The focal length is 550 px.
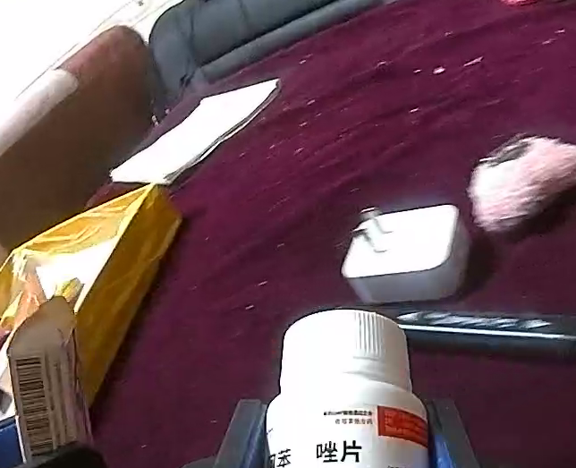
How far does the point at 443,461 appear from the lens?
94mm

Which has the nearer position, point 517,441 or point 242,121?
point 517,441

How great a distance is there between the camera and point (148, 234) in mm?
426

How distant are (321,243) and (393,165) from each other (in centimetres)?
7.1

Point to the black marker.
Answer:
(532, 331)

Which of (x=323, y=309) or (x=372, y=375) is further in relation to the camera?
(x=323, y=309)

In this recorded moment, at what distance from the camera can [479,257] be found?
0.239m

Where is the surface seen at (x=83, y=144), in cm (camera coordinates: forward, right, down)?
(160.3, -63.0, -28.0)

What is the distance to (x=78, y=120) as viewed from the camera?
1.599 m

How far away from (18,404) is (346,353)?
0.109m

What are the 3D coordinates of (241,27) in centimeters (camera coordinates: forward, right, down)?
(153.7, -14.6, -60.5)

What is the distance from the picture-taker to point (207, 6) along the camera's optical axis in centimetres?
157.5

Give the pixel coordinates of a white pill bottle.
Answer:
(346, 461)

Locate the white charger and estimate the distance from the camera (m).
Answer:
[411,255], 0.231 m

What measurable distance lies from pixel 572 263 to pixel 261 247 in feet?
0.663

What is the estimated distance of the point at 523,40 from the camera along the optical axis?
385mm

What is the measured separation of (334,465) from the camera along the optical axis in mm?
92

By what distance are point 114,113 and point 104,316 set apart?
1499 mm

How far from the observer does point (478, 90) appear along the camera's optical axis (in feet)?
1.179

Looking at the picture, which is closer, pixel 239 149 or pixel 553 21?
pixel 553 21
